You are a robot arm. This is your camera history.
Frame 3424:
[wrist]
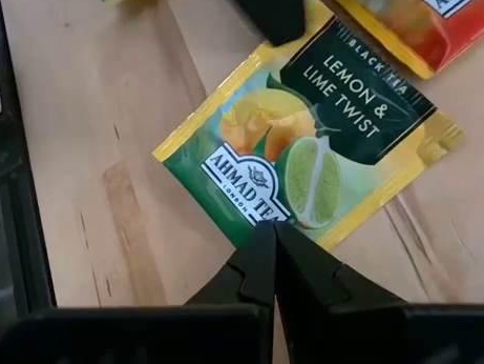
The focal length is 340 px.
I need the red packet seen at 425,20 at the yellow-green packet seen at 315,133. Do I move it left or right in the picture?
Left
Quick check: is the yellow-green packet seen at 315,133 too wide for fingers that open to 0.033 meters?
Yes
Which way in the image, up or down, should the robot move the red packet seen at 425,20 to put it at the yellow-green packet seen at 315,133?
Down
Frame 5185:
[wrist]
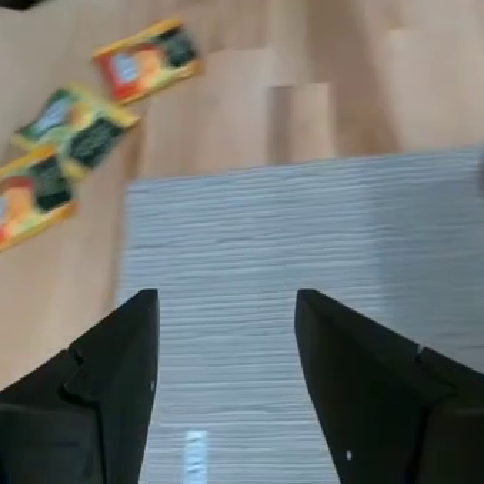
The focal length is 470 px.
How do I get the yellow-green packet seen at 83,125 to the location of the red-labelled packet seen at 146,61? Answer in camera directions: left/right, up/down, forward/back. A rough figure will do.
0.05 meters to the right; 0.05 meters up; 0.02 meters forward
